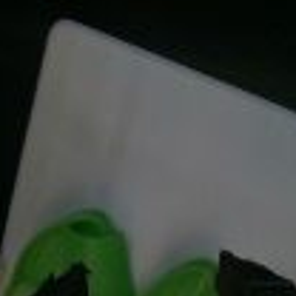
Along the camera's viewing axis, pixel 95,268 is 18.2 centimetres out.
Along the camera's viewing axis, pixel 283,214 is 17.8 centimetres out.
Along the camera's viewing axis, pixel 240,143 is 18.5 centimetres out.
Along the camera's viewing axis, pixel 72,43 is 20.8 centimetres out.
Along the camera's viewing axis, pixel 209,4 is 19.4 centimetres out.
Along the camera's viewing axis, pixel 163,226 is 19.1 centimetres out.
